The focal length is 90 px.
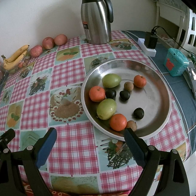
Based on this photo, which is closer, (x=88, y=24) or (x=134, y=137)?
(x=134, y=137)

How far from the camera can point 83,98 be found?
21.2 centimetres

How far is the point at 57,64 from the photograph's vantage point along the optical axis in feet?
1.120

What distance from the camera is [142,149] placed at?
0.065 meters

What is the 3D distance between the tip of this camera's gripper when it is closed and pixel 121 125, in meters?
0.078

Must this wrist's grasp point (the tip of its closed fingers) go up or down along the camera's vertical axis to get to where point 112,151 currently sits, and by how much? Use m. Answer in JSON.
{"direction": "down", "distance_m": 0.071}

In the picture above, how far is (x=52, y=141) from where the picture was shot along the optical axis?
8.6 centimetres

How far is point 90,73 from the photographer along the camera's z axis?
0.813 ft

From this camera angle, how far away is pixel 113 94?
0.724 feet

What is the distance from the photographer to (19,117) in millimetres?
240

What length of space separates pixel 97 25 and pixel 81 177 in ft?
1.666

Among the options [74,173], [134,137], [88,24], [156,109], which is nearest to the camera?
[134,137]

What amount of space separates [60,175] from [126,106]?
0.237 metres

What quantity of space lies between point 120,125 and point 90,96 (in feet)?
0.314

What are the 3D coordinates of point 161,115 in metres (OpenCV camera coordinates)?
(0.157, 0.041, 0.185)

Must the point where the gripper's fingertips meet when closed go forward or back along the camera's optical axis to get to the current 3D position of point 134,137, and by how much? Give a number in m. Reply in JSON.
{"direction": "back", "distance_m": 0.042}

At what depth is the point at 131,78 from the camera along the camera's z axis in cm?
26.5

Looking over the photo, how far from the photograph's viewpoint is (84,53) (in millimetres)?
351

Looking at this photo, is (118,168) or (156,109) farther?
(156,109)

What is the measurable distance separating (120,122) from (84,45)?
39.3 cm

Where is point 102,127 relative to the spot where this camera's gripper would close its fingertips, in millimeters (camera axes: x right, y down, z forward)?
(20, 14, 52)

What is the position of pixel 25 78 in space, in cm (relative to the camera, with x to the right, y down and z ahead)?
(-34.3, -10.3, 33.8)

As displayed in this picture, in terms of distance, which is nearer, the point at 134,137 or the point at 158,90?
the point at 134,137

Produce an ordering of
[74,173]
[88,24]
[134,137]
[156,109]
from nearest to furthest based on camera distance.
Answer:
[134,137]
[74,173]
[156,109]
[88,24]

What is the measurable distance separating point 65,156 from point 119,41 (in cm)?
48.9

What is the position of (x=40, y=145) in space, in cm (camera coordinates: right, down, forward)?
(-5.3, 4.3, 6.5)

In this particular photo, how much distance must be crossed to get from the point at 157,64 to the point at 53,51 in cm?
49.1
